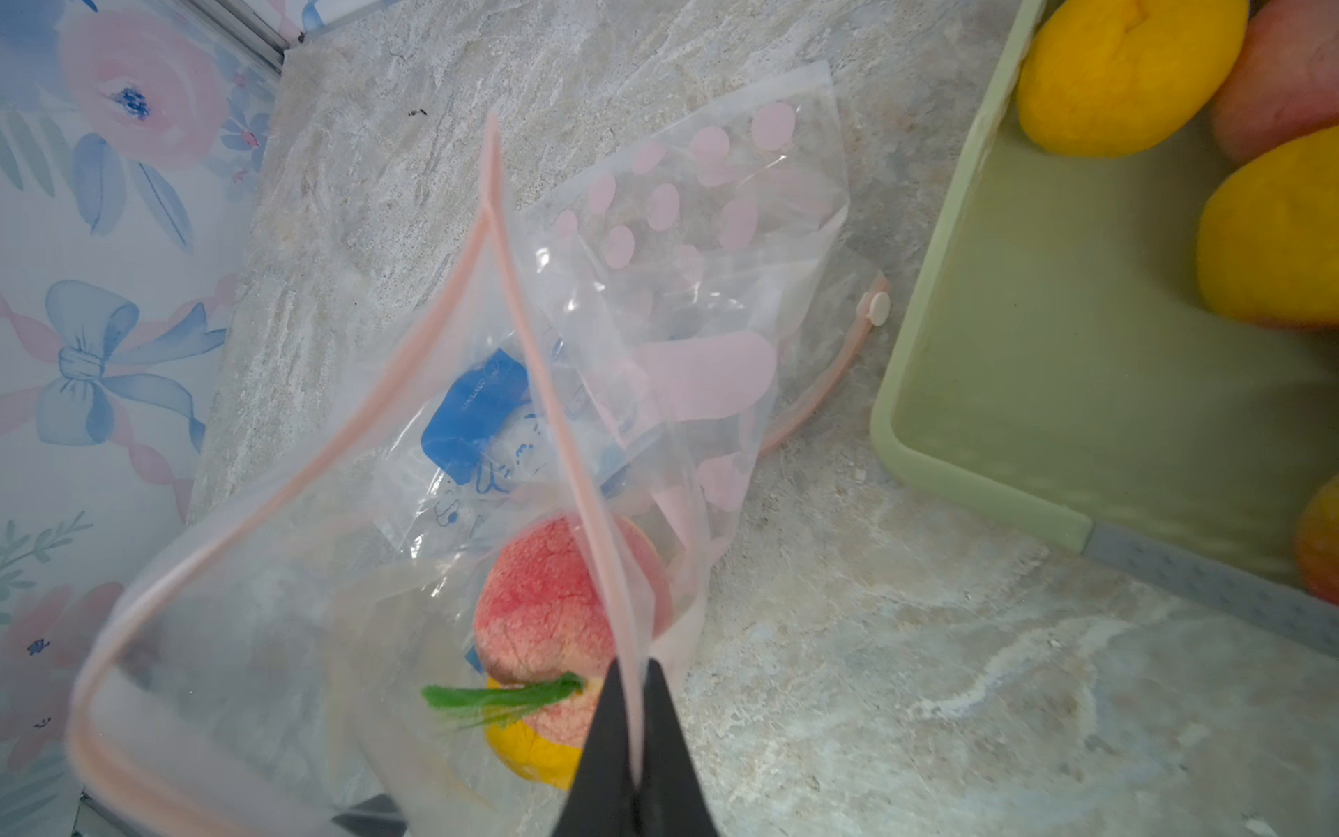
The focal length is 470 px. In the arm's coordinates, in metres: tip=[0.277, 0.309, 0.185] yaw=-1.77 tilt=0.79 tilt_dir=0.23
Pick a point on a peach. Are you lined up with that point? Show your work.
Peach: pixel (541, 623)
Spot straight below the gripper: (768, 597)
Offset right in the picture ≈ -0.047 m
Offset up in the picture ≈ 0.004 m
Picture right, in the arm's axes = (cos(yaw), sin(yaw)) = (cos(-1.77), sin(-1.77)) = (-0.198, -0.980)
Picture up, in the arm's axes = (-sin(yaw), cos(yaw)) = (0.980, -0.198)
Move = offset right * picture right + offset up * picture up = -0.047 * (-0.198, -0.980) + 0.004 * (0.980, -0.198) = (0.013, 0.045) m
Target = tip + move = (0.277, 0.309) + (0.013, 0.045) = (0.290, 0.354) m
Length of the move = sqrt(0.013^2 + 0.045^2) = 0.047 m
Lined up (within 0.02 m)? 0.047 >= 0.02, so no
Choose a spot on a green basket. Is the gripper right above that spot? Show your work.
Green basket: pixel (1127, 423)
Spot straight below the gripper: (768, 597)
Offset right in the picture ≈ 0.157 m
Offset up in the picture ≈ 0.075 m
Picture right, in the arm's axes = (cos(yaw), sin(yaw)) = (cos(-1.77), sin(-1.77)) = (-0.198, -0.980)
Picture up, in the arm's axes = (-sin(yaw), cos(yaw)) = (0.980, -0.198)
Move = offset right * picture right + offset up * picture up = 0.157 * (-0.198, -0.980) + 0.075 * (0.980, -0.198) = (0.042, -0.169) m
Target = tip + move = (0.277, 0.309) + (0.042, -0.169) = (0.319, 0.140) m
Length of the move = sqrt(0.042^2 + (-0.169)^2) = 0.174 m
Lined up (within 0.02 m)? 0.174 >= 0.02, so no
